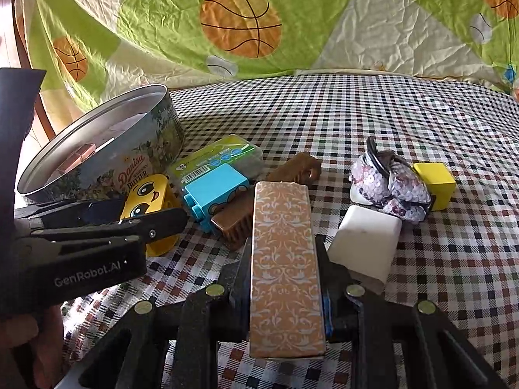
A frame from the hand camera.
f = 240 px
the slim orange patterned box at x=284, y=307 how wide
25 millimetres.
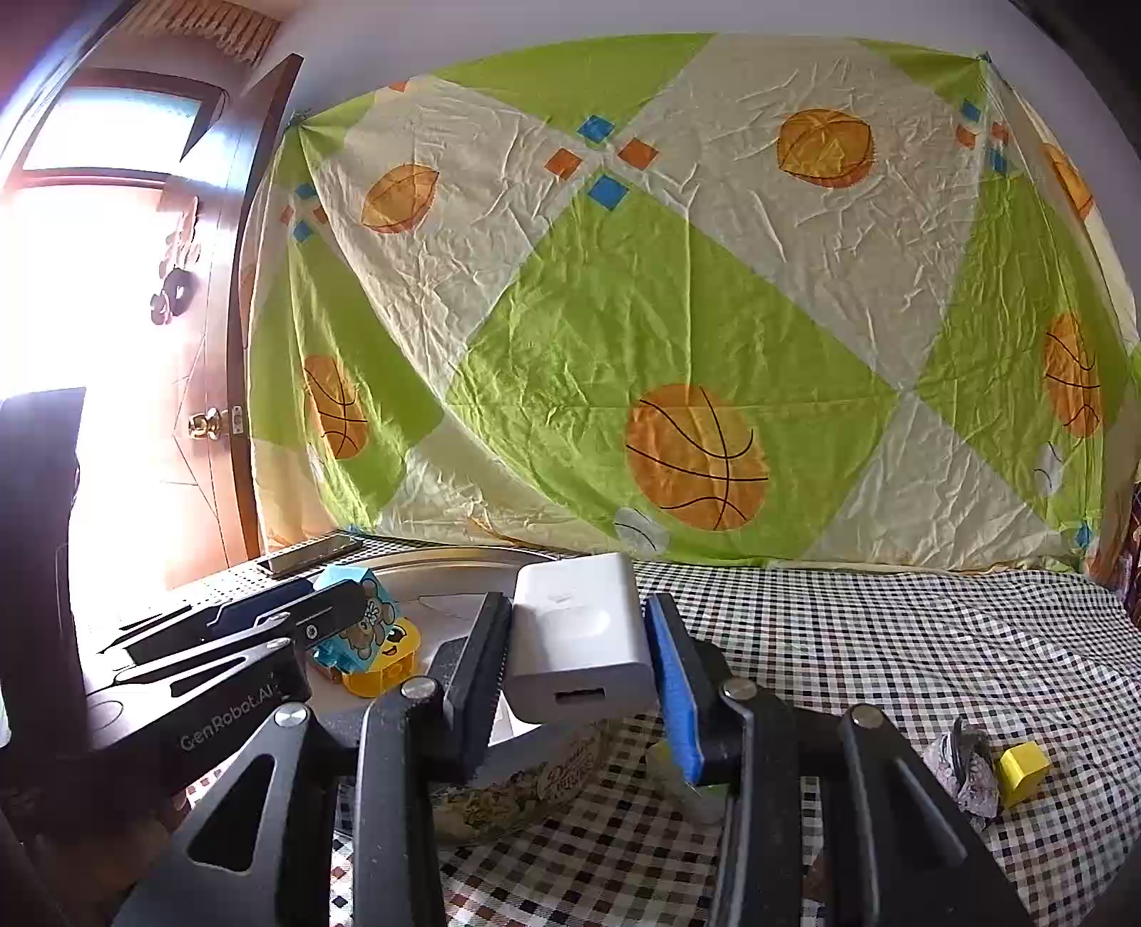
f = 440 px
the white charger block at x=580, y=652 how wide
34 millimetres.
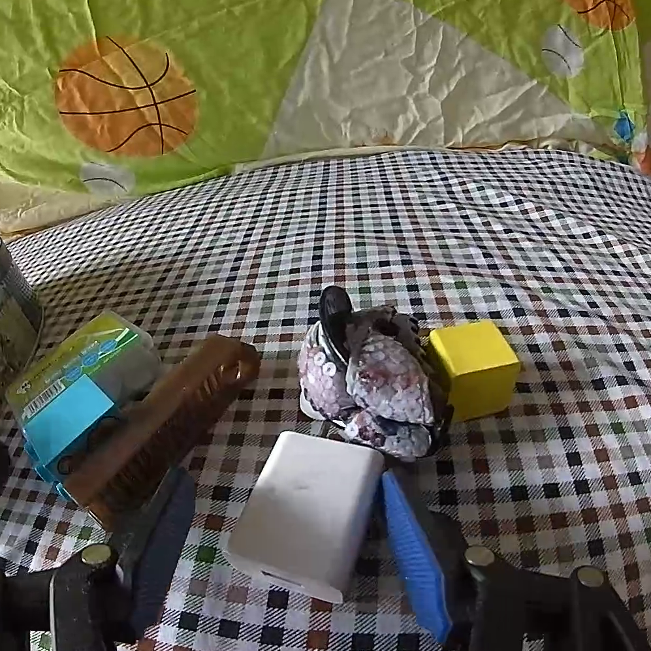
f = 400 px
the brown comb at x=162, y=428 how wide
27 millimetres.
